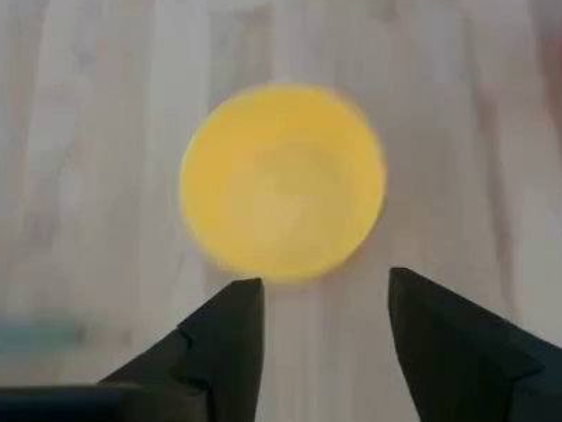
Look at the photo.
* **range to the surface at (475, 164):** 29.6 centimetres.
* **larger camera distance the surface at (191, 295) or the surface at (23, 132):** The surface at (23, 132).
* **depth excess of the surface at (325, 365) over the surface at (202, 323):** 19.8 centimetres.
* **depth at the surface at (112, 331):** 29.6 centimetres.
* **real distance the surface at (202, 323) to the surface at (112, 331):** 24.6 centimetres.
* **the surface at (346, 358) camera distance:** 27.5 centimetres.
